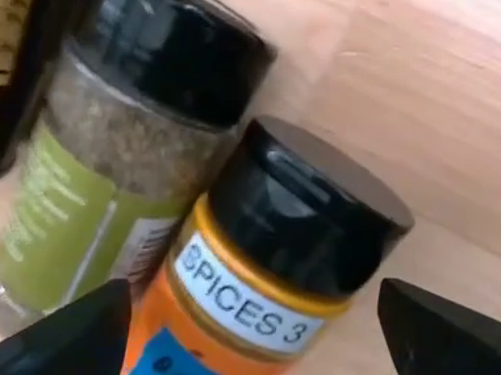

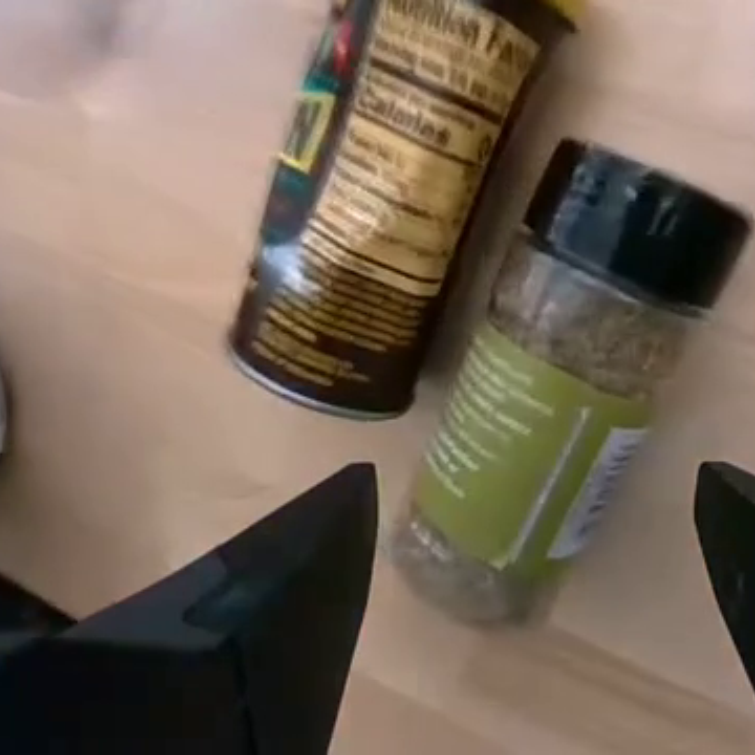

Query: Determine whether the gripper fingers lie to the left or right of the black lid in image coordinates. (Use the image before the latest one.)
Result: right
